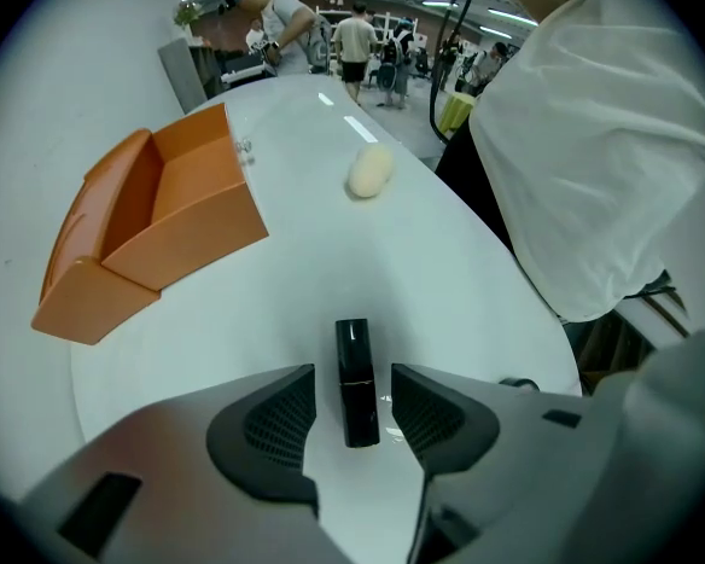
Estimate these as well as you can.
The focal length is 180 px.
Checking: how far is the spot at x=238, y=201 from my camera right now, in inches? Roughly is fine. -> 4 in or so.
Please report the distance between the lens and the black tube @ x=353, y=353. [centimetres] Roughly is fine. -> I'd estimate 11 cm.
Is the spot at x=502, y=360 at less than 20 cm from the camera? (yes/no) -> Yes.
